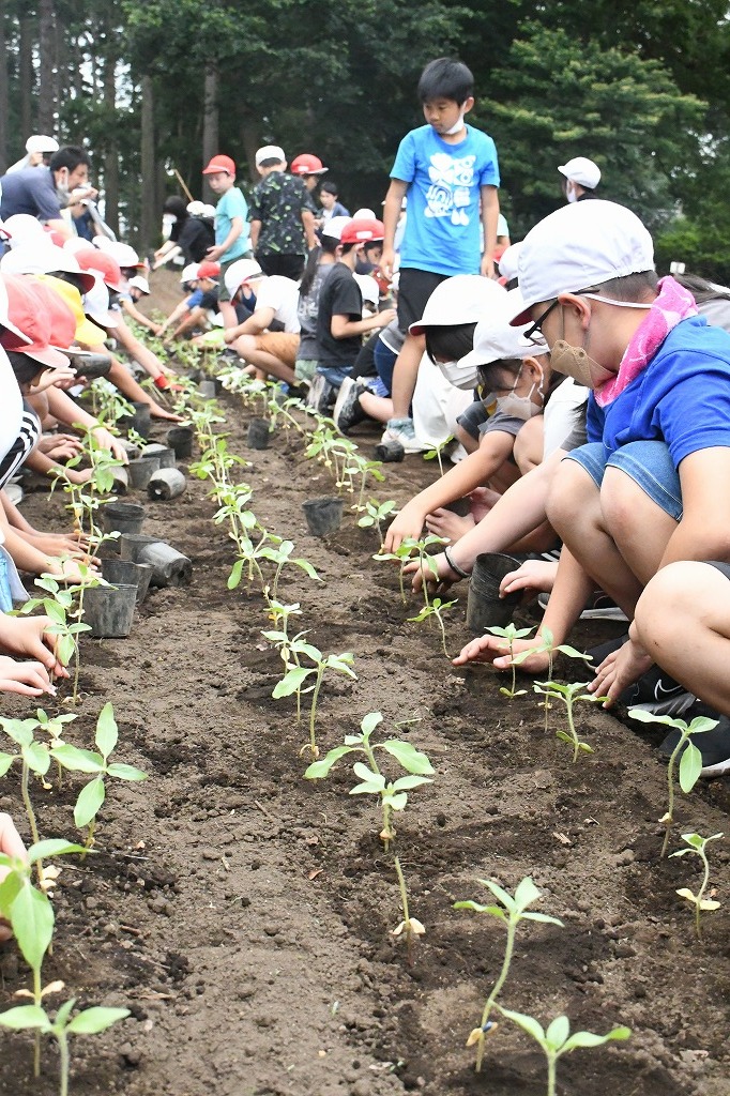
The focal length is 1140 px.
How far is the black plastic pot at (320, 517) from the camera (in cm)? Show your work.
Endpoints: (302, 511), (342, 511)
True size: about 15.4 cm
Size in pixels = 342 - 302 = 40 px
Distance from the camera = focal length * true size / size in pixels = 1140 * 15.4 / 40 = 438.9 cm
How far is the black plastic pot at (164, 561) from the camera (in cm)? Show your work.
Endpoints: (137, 562), (191, 562)
True size: about 17.7 cm
Size in pixels = 191 - 137 = 54 px
Distance from the camera = focal length * true size / size in pixels = 1140 * 17.7 / 54 = 373.7 cm
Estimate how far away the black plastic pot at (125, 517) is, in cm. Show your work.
Endpoints: (101, 515), (145, 515)
True size: about 15.7 cm
Size in pixels = 145 - 101 = 44 px
Distance from the camera = focal length * true size / size in pixels = 1140 * 15.7 / 44 = 406.8 cm
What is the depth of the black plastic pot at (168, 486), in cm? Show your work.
Endpoints: (147, 485), (186, 485)
True size: about 17.2 cm
Size in pixels = 186 - 147 = 39 px
Distance from the camera = focal length * true size / size in pixels = 1140 * 17.2 / 39 = 502.8 cm
